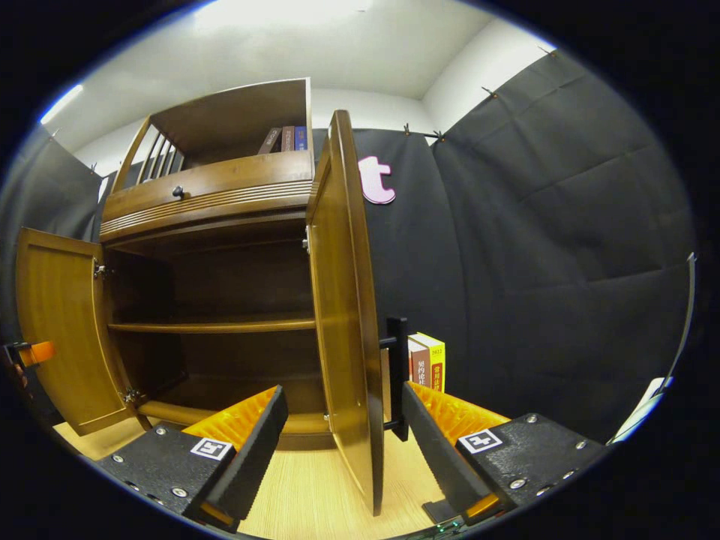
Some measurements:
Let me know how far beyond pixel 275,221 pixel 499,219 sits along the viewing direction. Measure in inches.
16.6 inches.

